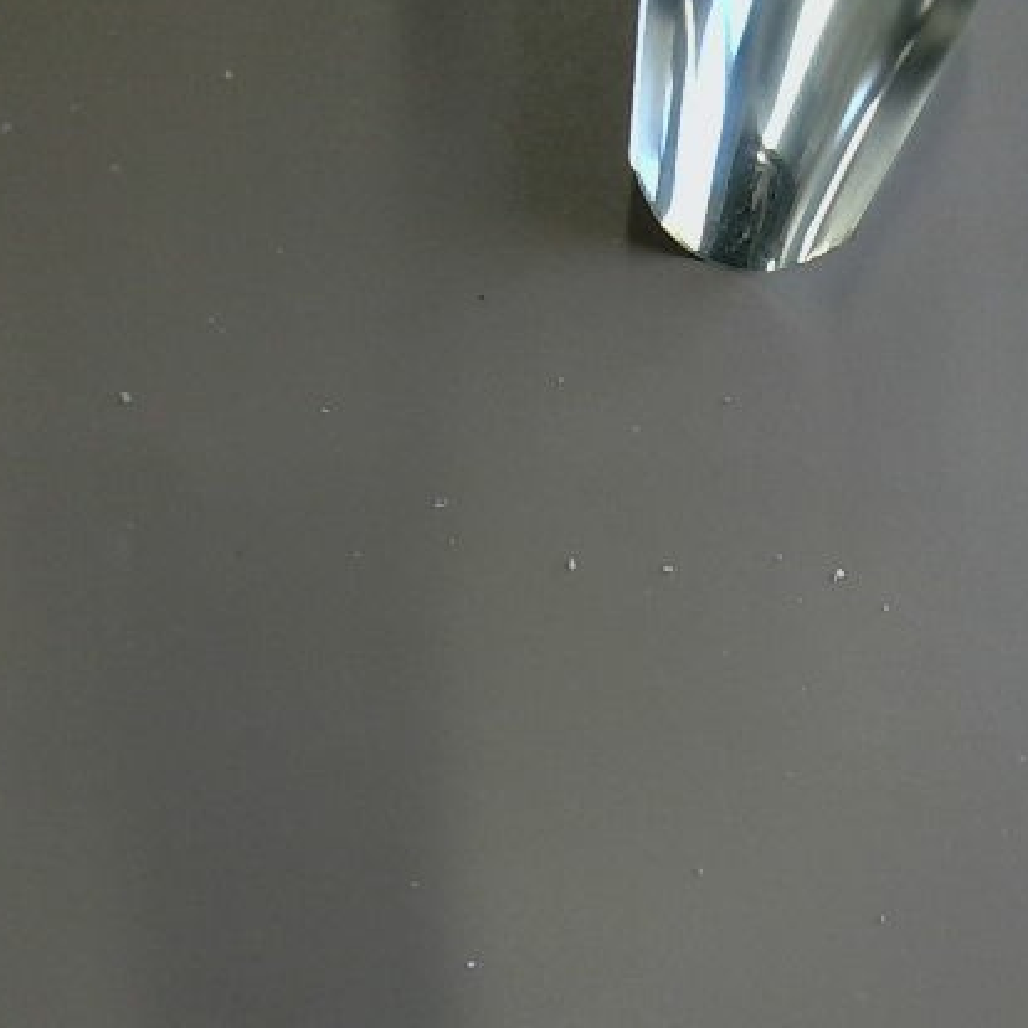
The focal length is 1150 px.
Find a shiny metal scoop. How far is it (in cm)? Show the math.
Location: (778, 85)
Edge pixels: (631, 122), (912, 122)
Size in the image = 912 - 631 = 281 px
Real size: about 8.1 cm
Depth = focal length * real size / size in the image = 1150 * 8.1 / 281 = 33.1 cm
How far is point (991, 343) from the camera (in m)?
0.354
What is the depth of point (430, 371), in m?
0.342
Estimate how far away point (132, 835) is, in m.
0.335
